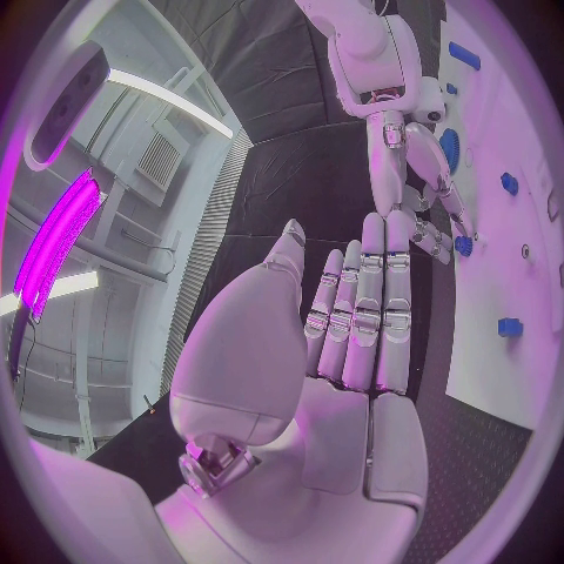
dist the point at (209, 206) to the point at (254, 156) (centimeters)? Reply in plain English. Between the point at (209, 206) and the point at (254, 156), the distance is 54.1cm.
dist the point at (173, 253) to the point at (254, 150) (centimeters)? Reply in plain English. Between the point at (173, 253) and the point at (254, 150), the distance is 115.5cm.
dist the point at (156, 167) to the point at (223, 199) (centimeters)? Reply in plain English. Between the point at (156, 167) and the point at (223, 199), the distance is 122.9cm.
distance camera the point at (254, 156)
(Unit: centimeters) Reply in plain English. The distance from the camera to the point at (254, 156) is 109.7cm.
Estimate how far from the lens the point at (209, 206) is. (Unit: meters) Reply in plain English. In camera coordinates, the point at (209, 206) has a depth of 1.295m.
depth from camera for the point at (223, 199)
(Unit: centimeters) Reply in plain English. Looking through the camera, the point at (223, 199) is about 122.0cm away.
